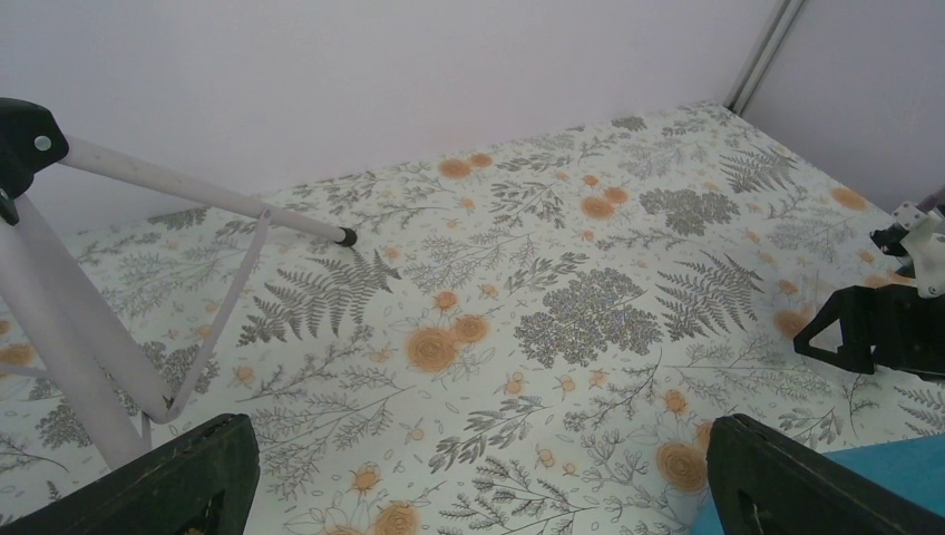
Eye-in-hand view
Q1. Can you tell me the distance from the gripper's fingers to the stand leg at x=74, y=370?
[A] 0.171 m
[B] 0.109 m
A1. [A]

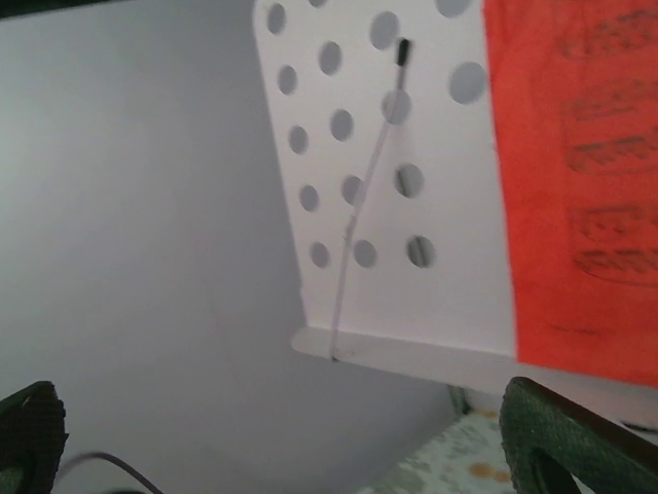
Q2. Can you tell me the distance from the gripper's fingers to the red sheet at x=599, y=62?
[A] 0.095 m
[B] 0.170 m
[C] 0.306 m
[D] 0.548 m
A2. [B]

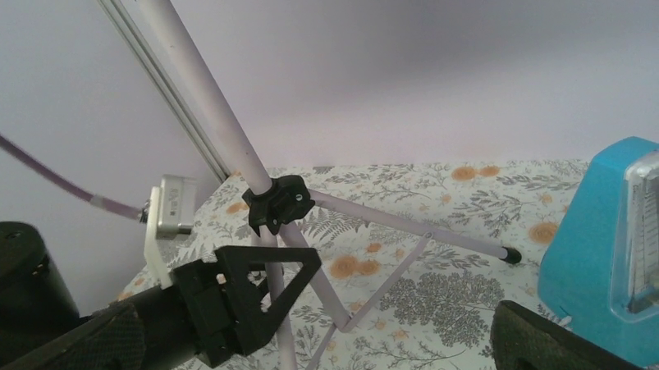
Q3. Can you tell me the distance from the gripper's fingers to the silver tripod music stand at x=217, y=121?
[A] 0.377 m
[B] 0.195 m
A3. [B]

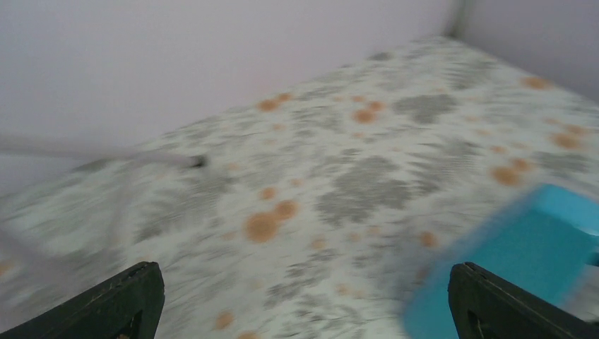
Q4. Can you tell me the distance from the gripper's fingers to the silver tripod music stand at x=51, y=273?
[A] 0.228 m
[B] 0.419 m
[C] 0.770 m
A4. [B]

